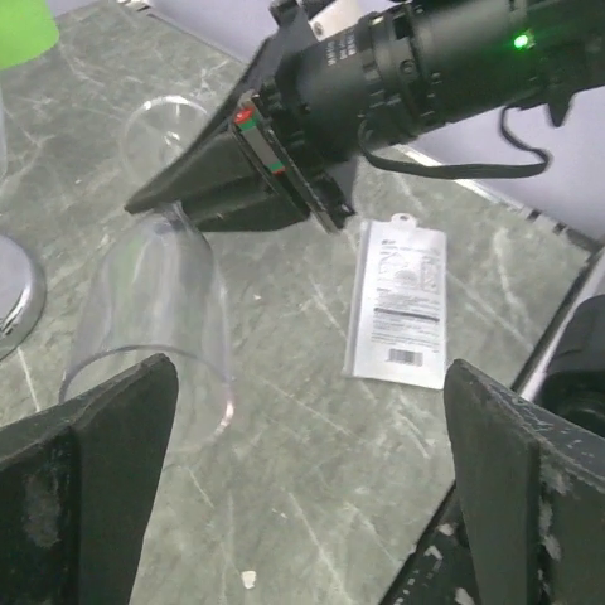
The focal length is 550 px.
Question: How far left or right should I steer the arm to line up with the white label at (397, 343)? Answer in cm.
Answer: Right 5.8 centimeters.

Question: Project the fingertip-to-white label at (397, 343) vector onto the approach axis: how long is it? Answer in cm.
Answer: 17.4 centimeters.

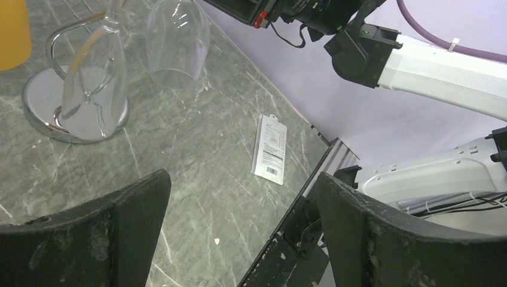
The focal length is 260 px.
Question: How far left or right should I steer the arm to line up with the white label at (268, 164)? Answer in cm.
Answer: Right 3.8 centimeters.

Question: Project the fingertip-to-white label at (268, 164) vector onto the approach axis: how long is it? Answer in cm.
Answer: 24.5 centimeters.

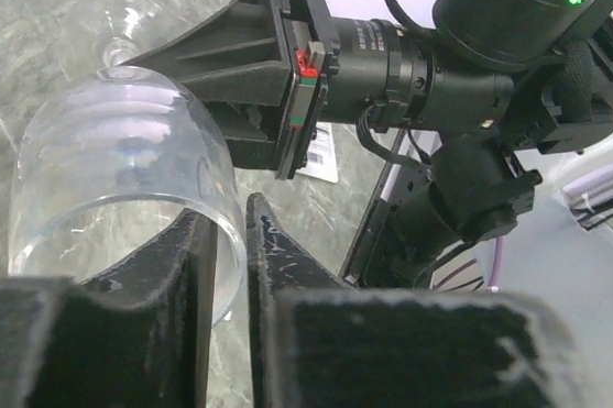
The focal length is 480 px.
Question: How far left or right should I steer the arm to line up with the white label at (321, 157)? Answer in cm.
Answer: Right 7.7 centimeters.

Question: Project the fingertip-to-white label at (321, 157) vector onto the approach axis: how long is it? Answer in cm.
Answer: 23.5 centimeters.

